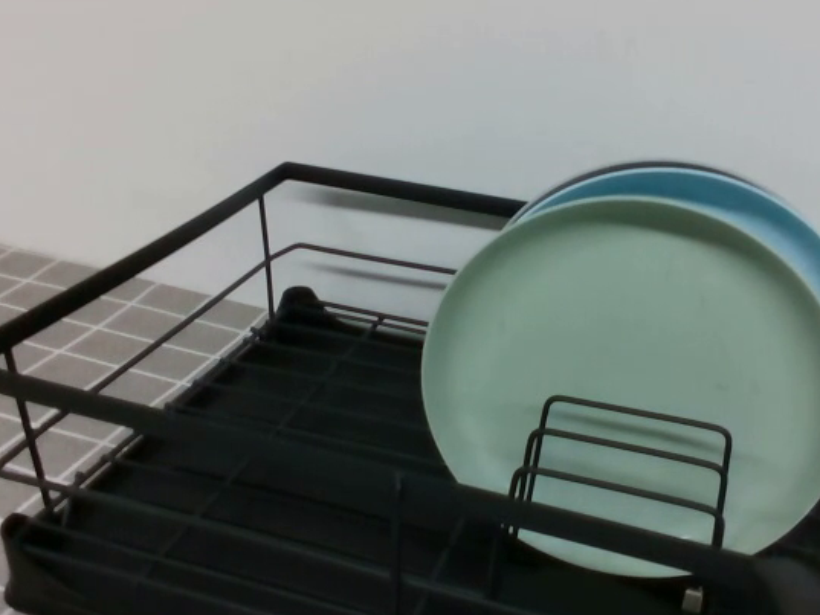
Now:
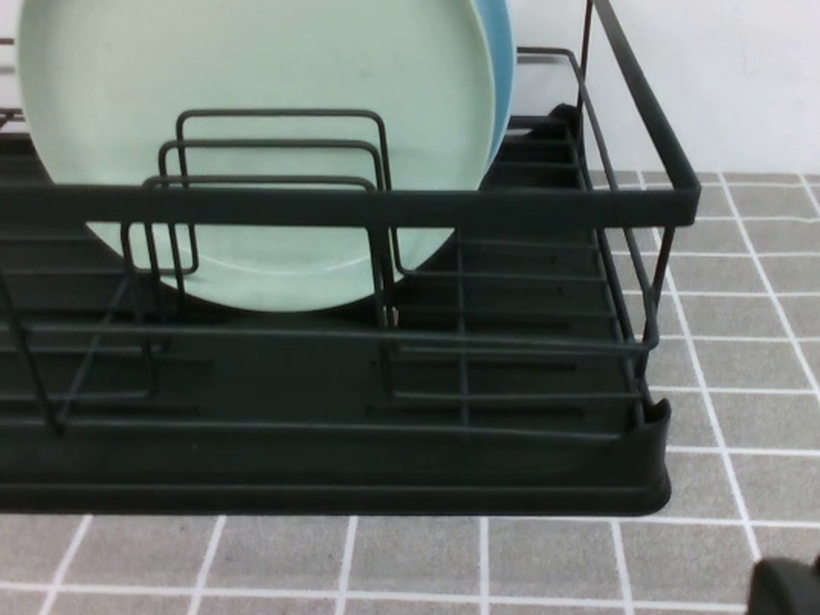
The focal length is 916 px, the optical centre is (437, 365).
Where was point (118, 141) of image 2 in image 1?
[487, 399]
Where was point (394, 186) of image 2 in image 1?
[726, 484]
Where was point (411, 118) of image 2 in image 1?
[757, 431]
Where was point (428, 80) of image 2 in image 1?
[782, 403]
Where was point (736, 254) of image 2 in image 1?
out of view
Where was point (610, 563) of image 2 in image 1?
out of view
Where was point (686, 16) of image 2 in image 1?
out of view
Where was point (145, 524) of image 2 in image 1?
out of view
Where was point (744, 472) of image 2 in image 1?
out of view
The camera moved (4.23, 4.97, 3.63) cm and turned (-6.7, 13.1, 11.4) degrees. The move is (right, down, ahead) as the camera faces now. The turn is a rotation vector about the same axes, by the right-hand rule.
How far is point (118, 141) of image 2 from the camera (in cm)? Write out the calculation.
Match in image 1: (487, 399)
Lens distortion: small
Corrected for the turn = (487, 399) rotated by (6.7, -13.1, -11.4) degrees = (272, 302)
Shift in y = 302 - 141 = 161 px
Pixels from centre = 302 - 365 = -63 px
Depth = (focal length * move down - pixels from centre * move ahead) / shift = (916 * 4.97 - (-63) * 3.63) / 161 = (4552.52 - (-228.69)) / 161 = 4781.21 / 161 = 29.7 cm
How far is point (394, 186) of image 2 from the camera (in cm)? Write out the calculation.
Match in image 1: (726, 484)
Lens distortion: small
Corrected for the turn = (726, 484) rotated by (6.7, -13.1, -11.4) degrees = (514, 337)
Shift in y = 337 - 186 = 151 px
Pixels from centre = 337 - 365 = -28 px
Depth = (focal length * move down - pixels from centre * move ahead) / shift = (916 * 4.97 - (-28) * 3.63) / 151 = (4552.52 - (-101.64)) / 151 = 4654.16 / 151 = 30.8 cm
